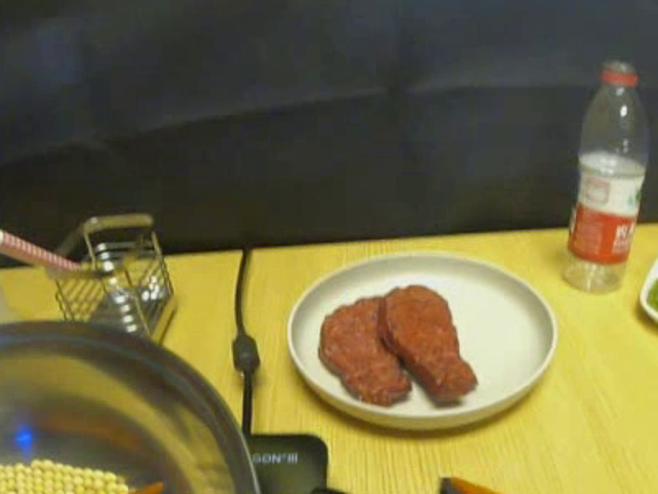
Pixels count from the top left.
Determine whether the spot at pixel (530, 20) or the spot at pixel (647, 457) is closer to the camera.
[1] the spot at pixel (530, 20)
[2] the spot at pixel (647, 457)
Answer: [2]
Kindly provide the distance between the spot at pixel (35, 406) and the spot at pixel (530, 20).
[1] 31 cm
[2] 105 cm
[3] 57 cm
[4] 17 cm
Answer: [3]
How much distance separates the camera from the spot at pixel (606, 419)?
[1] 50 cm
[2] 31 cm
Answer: [2]
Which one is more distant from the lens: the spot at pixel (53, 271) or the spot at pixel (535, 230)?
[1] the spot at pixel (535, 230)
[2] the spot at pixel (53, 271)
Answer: [1]
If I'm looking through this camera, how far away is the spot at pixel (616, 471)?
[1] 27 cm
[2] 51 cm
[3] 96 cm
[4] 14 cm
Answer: [1]
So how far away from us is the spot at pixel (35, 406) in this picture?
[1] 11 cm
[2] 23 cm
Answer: [2]
